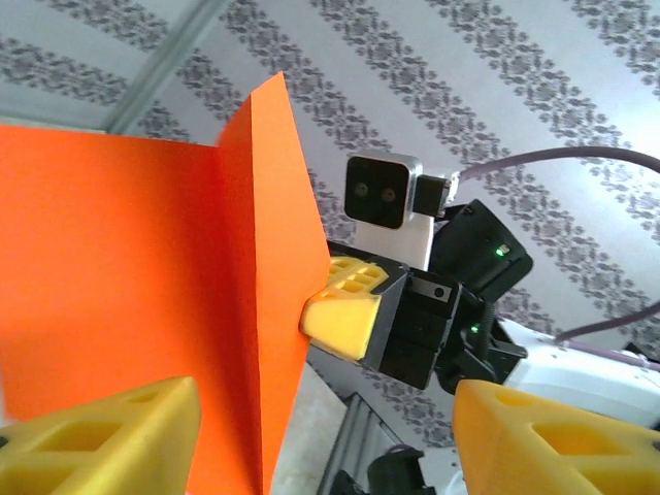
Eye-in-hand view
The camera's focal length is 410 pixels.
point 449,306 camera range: 9 inches
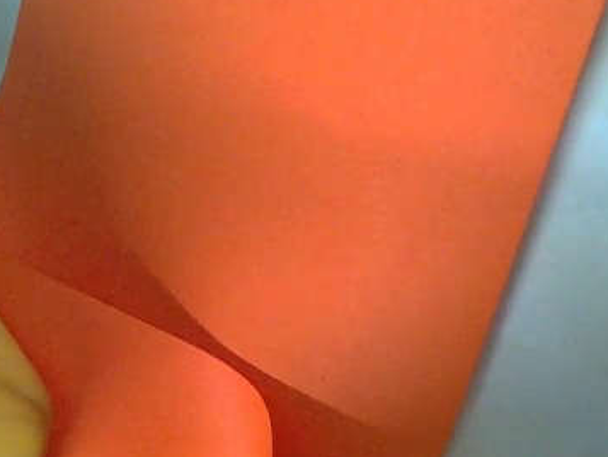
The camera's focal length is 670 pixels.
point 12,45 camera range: 5 inches
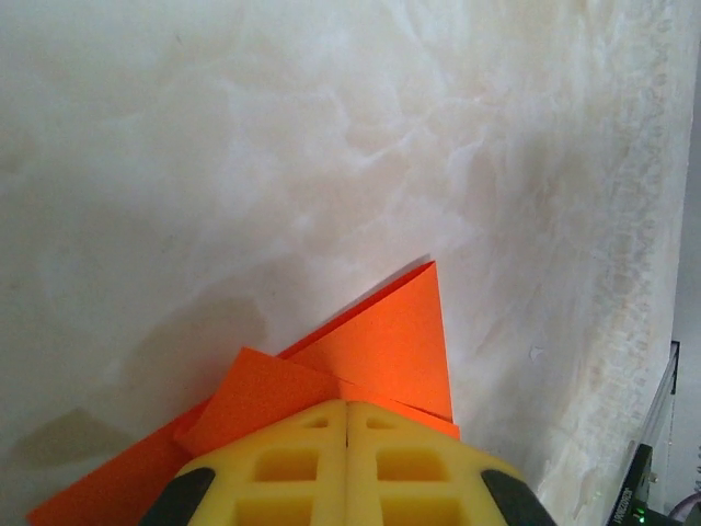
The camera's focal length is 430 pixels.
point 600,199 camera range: 9 inches
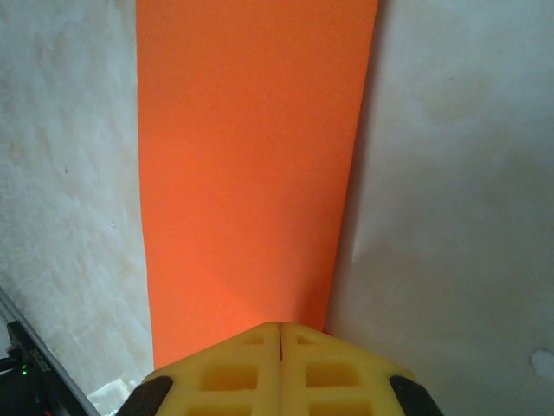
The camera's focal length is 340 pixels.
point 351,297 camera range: 4 inches
